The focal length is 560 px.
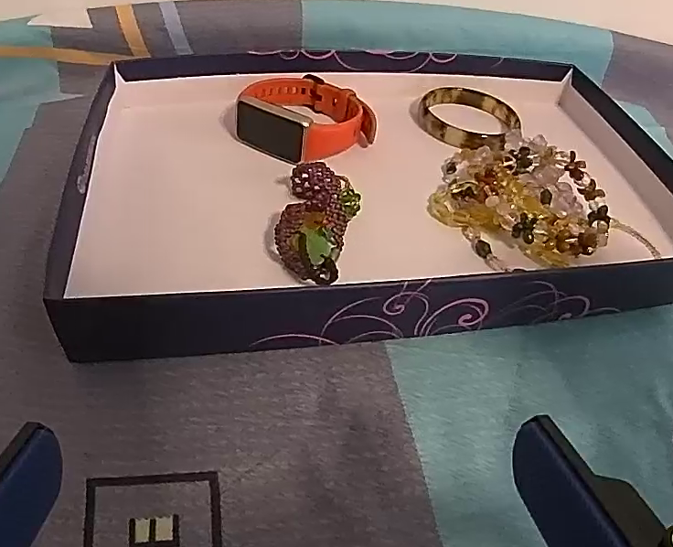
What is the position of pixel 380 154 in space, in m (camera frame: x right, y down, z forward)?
(0.023, -0.061, 0.284)

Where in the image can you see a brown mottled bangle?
[468, 117]

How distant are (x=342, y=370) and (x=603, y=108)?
25.0 centimetres

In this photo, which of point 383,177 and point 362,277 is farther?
point 383,177

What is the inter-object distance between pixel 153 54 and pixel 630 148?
1.010 ft

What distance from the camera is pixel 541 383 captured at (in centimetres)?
19.2

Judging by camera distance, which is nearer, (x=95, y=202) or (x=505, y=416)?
(x=505, y=416)

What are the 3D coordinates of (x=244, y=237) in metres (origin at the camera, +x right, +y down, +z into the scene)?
(-0.038, -0.015, 0.230)

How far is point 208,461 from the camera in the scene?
15.9 centimetres

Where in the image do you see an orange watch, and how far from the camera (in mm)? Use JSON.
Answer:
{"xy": [304, 123], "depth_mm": 253}

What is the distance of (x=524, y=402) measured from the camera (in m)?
0.185

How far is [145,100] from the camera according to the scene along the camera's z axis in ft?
0.973

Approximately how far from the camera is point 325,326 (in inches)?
7.36

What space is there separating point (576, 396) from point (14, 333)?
8.18 inches

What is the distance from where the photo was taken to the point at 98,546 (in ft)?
0.438

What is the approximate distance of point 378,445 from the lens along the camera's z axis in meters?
0.169

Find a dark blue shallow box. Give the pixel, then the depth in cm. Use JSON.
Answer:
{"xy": [400, 311], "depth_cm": 18.8}

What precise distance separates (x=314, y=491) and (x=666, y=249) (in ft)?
0.712

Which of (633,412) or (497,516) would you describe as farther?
(633,412)

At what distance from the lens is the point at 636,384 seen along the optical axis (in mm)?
194
